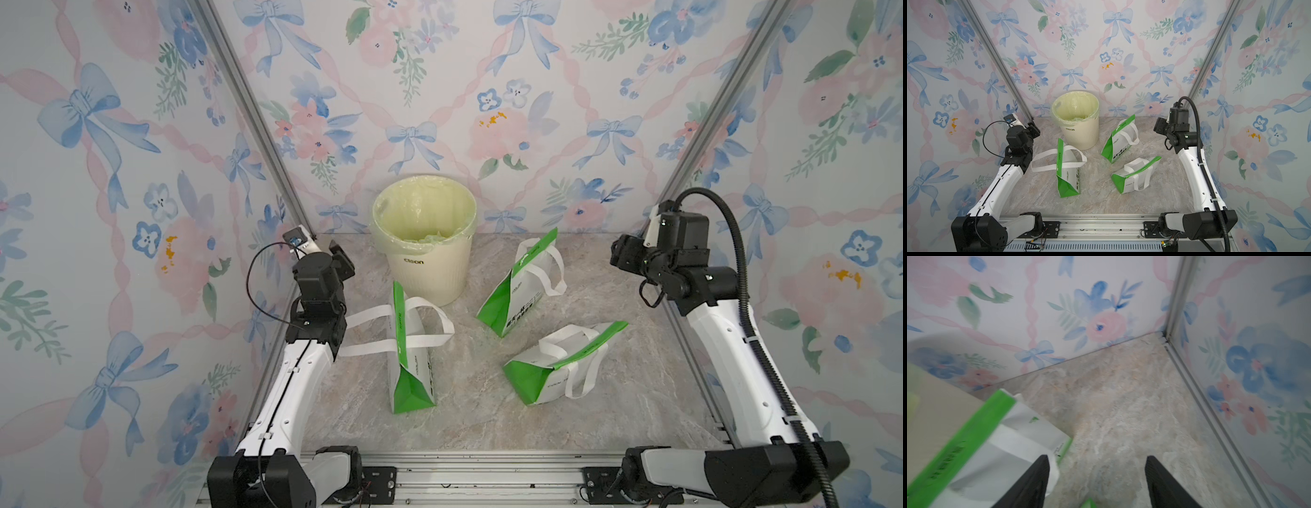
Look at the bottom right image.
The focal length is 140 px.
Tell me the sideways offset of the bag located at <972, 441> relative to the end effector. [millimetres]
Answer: left 168
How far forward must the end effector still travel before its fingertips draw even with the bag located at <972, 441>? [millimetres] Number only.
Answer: 69
